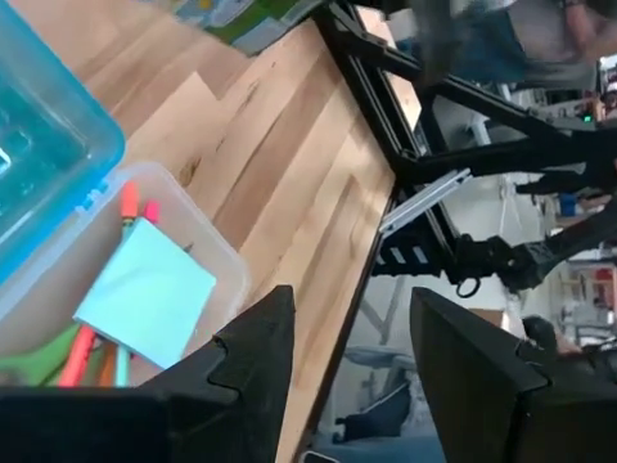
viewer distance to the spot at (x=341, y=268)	0.508 m
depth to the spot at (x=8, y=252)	0.240 m
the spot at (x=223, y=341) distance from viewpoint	0.073 m
